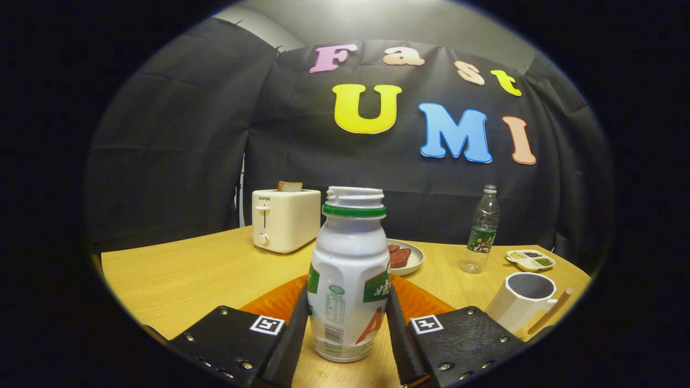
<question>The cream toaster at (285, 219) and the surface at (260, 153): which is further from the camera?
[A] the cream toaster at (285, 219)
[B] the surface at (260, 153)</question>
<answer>[B]</answer>
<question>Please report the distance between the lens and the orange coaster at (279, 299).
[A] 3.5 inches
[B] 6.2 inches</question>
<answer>[A]</answer>
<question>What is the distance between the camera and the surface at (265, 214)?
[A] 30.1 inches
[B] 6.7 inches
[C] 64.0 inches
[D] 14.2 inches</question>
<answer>[D]</answer>
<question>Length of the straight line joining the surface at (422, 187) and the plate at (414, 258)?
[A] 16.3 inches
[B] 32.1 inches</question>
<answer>[A]</answer>
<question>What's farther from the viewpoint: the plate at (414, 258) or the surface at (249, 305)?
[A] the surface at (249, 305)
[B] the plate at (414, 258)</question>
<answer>[B]</answer>
